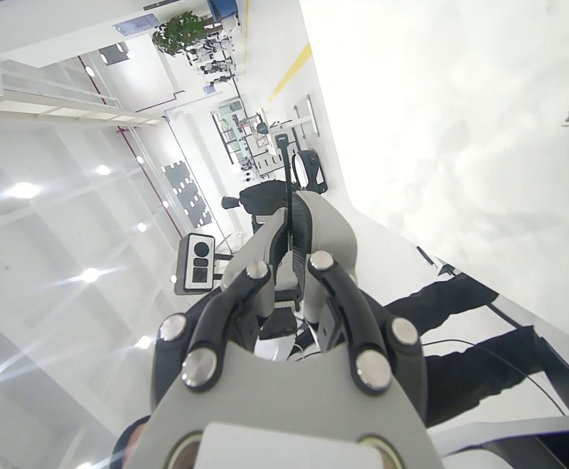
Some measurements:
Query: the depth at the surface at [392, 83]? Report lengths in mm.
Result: 297
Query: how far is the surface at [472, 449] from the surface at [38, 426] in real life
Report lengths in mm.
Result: 5044
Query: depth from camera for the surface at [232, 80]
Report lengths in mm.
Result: 5638
